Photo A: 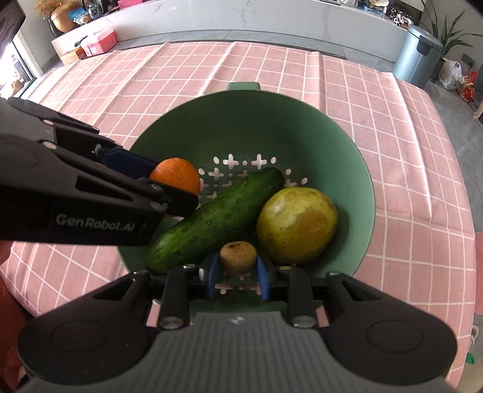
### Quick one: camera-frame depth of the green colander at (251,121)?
~21.4 centimeters.

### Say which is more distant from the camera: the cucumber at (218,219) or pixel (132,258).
The cucumber at (218,219).

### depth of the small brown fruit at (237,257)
~13.9 centimeters.

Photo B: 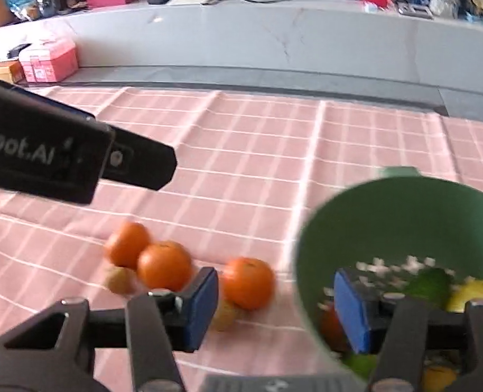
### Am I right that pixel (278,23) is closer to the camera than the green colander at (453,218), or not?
No.

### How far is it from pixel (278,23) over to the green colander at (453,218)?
~151.9 centimeters.

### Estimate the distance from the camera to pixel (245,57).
~174.6 centimeters.

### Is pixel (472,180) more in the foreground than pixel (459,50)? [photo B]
Yes.

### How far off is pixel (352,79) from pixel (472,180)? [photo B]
~133.7 centimeters.

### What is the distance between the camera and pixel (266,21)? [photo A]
~115.3 centimeters.

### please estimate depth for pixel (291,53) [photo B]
~167.5 centimeters.

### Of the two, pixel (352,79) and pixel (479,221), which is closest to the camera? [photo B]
Pixel (479,221).

